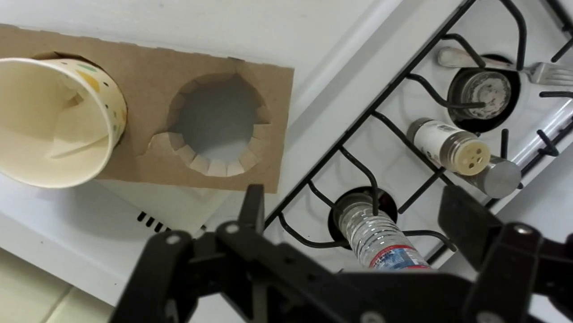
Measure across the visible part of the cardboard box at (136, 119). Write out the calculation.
True span ≈ 10.5 cm
Edges: (128, 181), (147, 48)
Span in the image = sqrt((147 - 128)^2 + (181 - 48)^2) = 134 px
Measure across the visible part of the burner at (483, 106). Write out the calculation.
True span ≈ 8.0 cm
Edges: (482, 132), (485, 68)
Span in the image = sqrt((485 - 482)^2 + (132 - 68)^2) = 64 px
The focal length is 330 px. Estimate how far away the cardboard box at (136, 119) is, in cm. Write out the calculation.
Distance = focal length * true span / span in the image = 330 * 10.5 / 134 = 25.9 cm
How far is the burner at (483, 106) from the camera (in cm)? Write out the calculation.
Distance = focal length * true span / span in the image = 330 * 8.0 / 64 = 41.2 cm
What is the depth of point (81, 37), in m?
0.228
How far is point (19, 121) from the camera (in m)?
0.229
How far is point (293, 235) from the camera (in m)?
0.405
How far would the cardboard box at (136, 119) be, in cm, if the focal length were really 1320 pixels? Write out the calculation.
Distance = focal length * true span / span in the image = 1320 * 10.5 / 134 = 103.4 cm
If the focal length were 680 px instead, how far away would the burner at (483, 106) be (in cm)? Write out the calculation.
Distance = focal length * true span / span in the image = 680 * 8.0 / 64 = 85.0 cm
